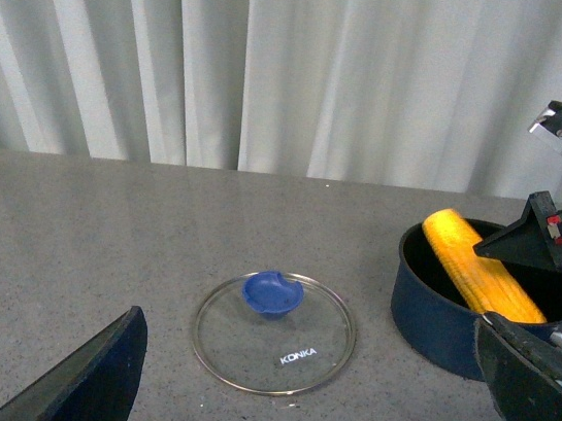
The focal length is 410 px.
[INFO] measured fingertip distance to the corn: 12.7 inches
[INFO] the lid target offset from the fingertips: left 0.2 inches, then down 8.9 inches, then forward 9.4 inches
